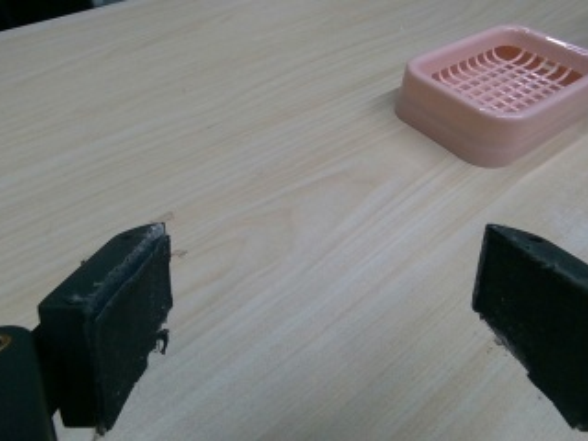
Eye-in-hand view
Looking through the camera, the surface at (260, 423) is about 146 millimeters away.
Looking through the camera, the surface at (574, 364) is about 69 millimeters away.
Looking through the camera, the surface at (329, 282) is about 187 millimeters away.
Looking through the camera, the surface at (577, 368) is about 68 millimeters away.
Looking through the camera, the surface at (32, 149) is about 244 millimeters away.
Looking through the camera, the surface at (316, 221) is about 211 millimeters away.
